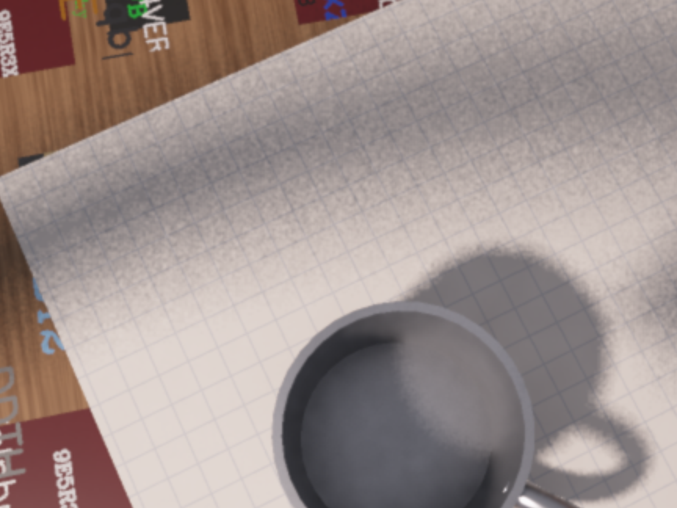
In the actual world, the spot at (674, 397) is how far from the spot at (586, 29)?
A: 0.157 meters
B: 0.269 meters
Answer: A: 0.157 meters
Depth to the mug located at (412, 439), please.
A: 0.659 meters
B: 2.498 meters
C: 1.284 meters
D: 0.339 meters
Answer: D: 0.339 meters
Estimate depth: the spot at (226, 58).
A: 0.259 meters
B: 0.382 meters
C: 0.564 meters
Answer: B: 0.382 meters
The spot at (626, 342): less than 0.6 meters from camera?
A: Yes
B: No
Answer: A: Yes
Camera distance of the spot at (108, 262)?
A: 0.362 meters
B: 0.203 meters
Answer: A: 0.362 meters
